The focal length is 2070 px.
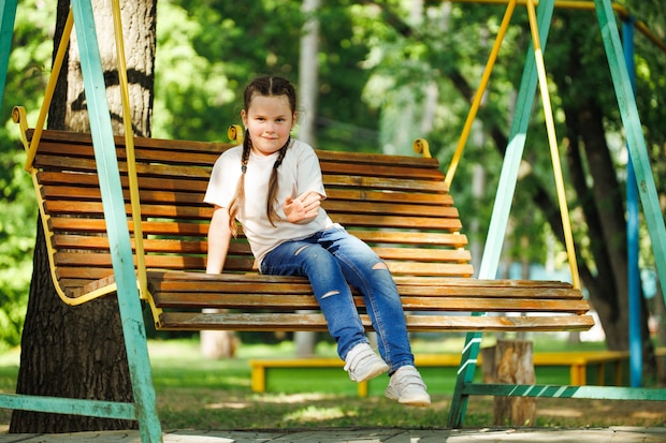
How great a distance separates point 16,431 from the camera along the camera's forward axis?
32.2 feet

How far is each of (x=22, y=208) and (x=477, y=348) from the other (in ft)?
66.2

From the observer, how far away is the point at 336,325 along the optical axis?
7254 mm

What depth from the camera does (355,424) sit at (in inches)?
477

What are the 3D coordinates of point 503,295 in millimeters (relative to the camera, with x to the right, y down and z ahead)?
(661, 288, 8057)

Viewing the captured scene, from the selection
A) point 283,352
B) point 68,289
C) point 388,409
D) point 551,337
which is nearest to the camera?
point 68,289

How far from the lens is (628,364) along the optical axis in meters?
19.9

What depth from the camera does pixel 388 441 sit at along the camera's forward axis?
8.13m

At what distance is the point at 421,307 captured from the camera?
7667 mm

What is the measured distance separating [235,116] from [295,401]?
7251mm

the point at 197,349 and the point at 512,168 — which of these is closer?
the point at 512,168

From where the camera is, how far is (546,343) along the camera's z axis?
164ft

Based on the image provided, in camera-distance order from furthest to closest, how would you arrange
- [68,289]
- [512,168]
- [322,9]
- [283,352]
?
[283,352]
[322,9]
[512,168]
[68,289]

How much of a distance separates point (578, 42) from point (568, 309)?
494 inches

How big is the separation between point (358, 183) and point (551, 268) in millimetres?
64737

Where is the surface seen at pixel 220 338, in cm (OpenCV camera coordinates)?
(-196, 205, 3629)

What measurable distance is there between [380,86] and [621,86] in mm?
37857

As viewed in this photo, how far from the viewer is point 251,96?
8282mm

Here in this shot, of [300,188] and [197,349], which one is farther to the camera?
[197,349]

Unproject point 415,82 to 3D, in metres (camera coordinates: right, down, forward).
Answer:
(1.04, -1.77, 26.25)

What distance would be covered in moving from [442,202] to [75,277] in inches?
104

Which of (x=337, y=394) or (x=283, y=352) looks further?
(x=283, y=352)

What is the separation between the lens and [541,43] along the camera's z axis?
9.47 m
